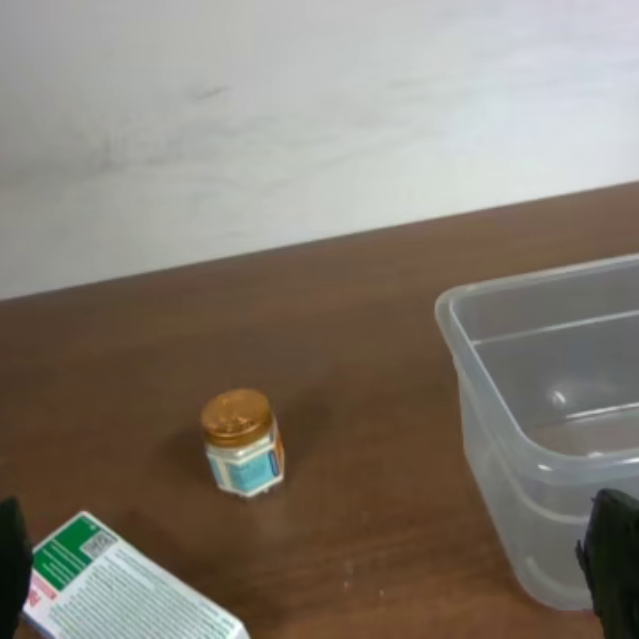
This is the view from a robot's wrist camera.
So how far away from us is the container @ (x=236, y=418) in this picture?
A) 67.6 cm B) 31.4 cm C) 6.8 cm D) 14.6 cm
B
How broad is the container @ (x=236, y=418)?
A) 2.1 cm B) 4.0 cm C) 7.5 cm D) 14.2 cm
B
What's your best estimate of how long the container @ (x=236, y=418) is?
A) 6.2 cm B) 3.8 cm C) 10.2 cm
A
